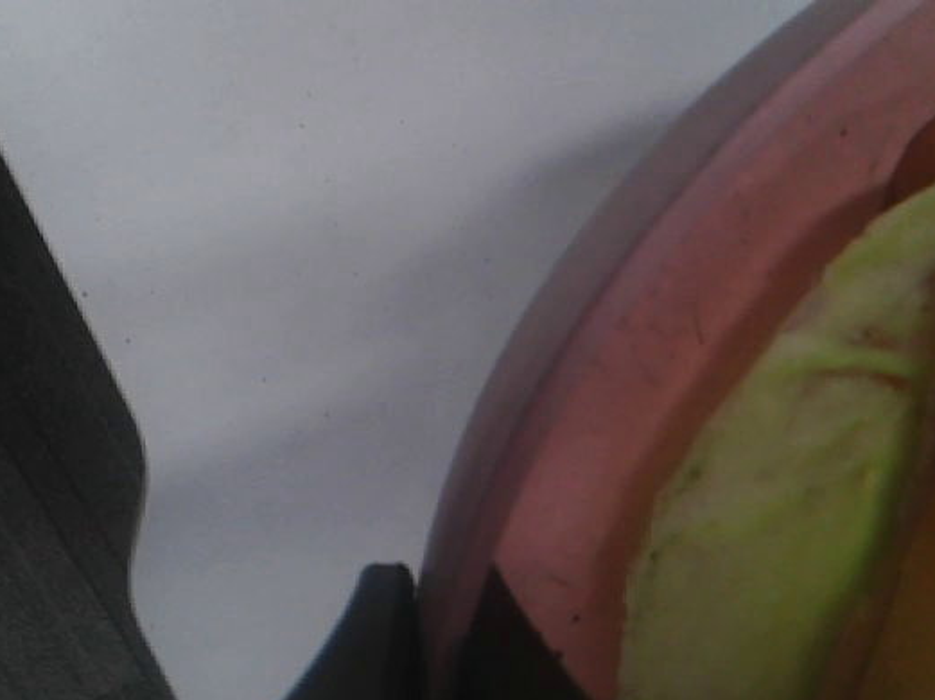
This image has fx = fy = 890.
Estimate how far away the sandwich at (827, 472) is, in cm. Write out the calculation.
Actual size ≈ 3.0 cm
Edges: (708, 422), (898, 503)
Size in pixels = √((898 − 708)² + (503 − 422)²) = 207 px
Depth = focal length × actual size / size in pixels = 890 × 3.0 / 207 = 12.9 cm
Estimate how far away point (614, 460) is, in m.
0.128
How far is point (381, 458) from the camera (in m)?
0.275
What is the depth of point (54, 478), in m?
1.011
